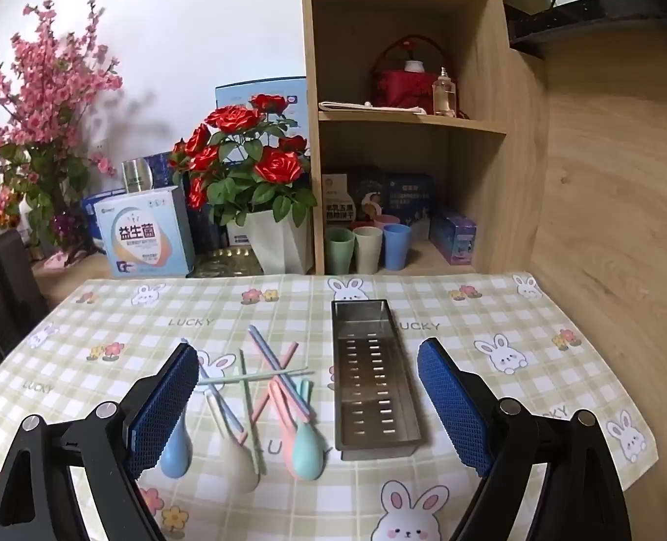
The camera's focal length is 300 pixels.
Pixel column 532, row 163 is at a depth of 55.5 centimetres.
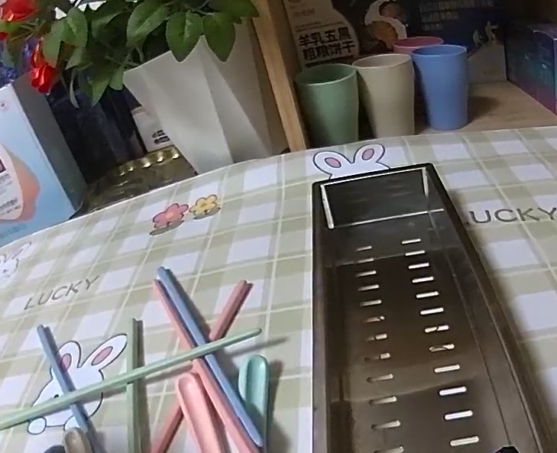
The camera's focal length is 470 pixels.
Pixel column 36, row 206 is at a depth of 67.4 centimetres.
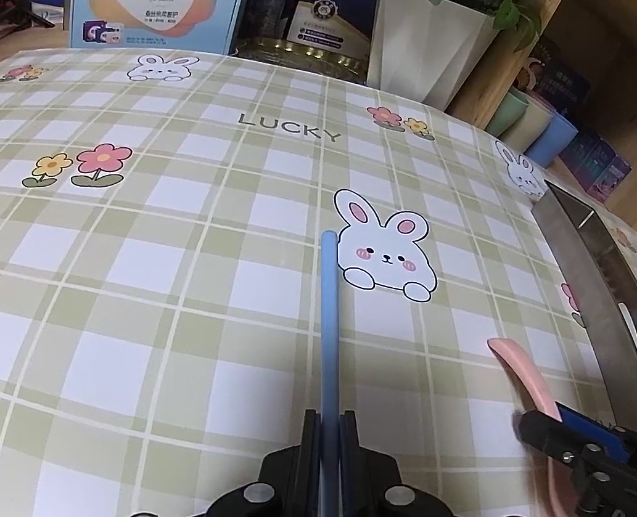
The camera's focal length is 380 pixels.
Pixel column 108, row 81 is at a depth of 32.4 centimetres.
